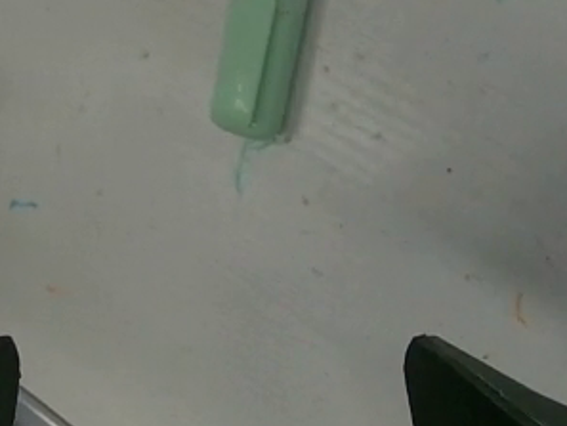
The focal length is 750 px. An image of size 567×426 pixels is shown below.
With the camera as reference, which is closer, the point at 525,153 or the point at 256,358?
the point at 525,153

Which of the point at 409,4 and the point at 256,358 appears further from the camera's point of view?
the point at 256,358

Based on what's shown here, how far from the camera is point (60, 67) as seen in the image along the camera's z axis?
10.87 inches

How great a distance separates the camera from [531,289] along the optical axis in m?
0.217

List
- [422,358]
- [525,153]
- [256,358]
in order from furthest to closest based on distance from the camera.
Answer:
[256,358], [525,153], [422,358]

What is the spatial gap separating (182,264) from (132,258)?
23 mm

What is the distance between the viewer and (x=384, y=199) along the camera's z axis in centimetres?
23.1

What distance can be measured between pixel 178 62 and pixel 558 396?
0.157 meters

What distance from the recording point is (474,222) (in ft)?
0.722

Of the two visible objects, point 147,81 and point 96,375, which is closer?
point 147,81

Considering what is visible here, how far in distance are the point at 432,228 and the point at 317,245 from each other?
38 mm

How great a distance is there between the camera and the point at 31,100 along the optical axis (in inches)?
11.28

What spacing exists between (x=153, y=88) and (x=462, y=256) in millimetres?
118

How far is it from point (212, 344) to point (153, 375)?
3.3 cm

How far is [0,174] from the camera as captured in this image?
0.303 metres

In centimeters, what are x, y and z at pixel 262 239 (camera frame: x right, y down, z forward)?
(-0.7, 0.9, 25.3)

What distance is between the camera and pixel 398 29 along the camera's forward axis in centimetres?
21.8

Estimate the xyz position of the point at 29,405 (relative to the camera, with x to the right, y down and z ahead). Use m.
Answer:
(-0.113, 0.086, 0.322)

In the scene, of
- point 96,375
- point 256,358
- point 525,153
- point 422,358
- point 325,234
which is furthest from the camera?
point 96,375

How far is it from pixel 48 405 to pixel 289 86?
184mm

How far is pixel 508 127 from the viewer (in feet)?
0.690

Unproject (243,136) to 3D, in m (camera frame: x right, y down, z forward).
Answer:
(-0.013, -0.024, 0.236)

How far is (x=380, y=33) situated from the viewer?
220mm
